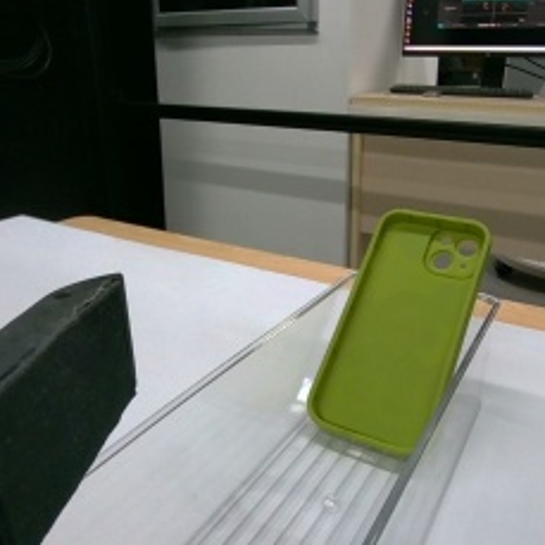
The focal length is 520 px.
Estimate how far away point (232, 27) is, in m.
1.585
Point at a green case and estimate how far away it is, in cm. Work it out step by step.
Location: (391, 355)
Edges: (356, 442), (448, 217)
Span in the image = √((448 - 356)² + (442 - 217)²) = 243 px
Physical span ≈ 15.2 cm
Depth = focal length × physical span / span in the image = 520 × 15.2 / 243 = 32.5 cm
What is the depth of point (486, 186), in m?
1.438
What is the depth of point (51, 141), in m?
1.504
